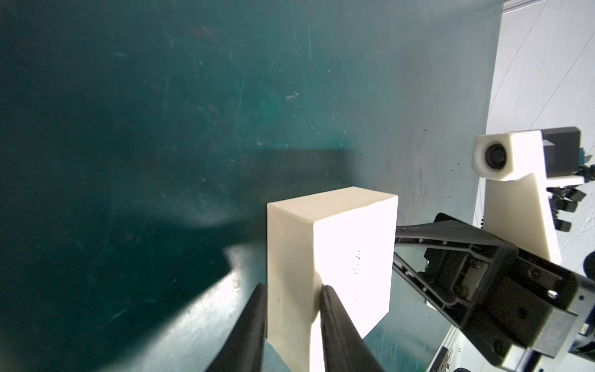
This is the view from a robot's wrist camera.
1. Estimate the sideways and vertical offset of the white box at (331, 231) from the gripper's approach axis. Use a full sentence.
To line the gripper up with the white box at (331, 231) in its own frame, it should move 1.7 centimetres to the right and 2.6 centimetres up.
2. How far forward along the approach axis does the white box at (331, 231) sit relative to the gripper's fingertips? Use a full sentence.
Only counting the approach direction, the white box is forward of the fingertip plane by 1.2 centimetres.
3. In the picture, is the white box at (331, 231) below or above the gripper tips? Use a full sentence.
The white box at (331, 231) appears above the gripper tips in the picture.
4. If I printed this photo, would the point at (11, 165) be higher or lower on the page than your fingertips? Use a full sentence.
The point at (11, 165) is higher in the photo.
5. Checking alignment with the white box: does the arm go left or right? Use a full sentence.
To bring the tool in line with the white box, nudge it right.
